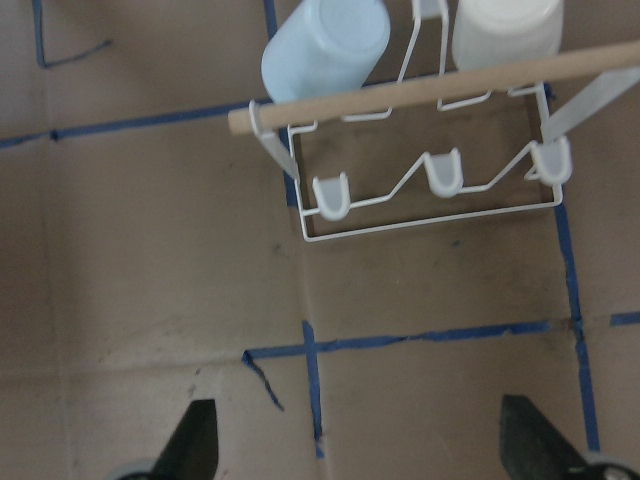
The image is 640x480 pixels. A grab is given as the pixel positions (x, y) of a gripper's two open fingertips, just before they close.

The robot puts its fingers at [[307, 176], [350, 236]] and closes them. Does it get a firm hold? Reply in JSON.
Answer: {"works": true}

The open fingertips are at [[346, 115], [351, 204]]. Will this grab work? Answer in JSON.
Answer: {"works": false, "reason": "finger_hits_object"}

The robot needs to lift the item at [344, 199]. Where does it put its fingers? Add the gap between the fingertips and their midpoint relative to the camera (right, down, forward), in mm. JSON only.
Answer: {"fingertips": [[304, 206], [367, 197]], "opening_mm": 42, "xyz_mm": [7, -23, 301]}

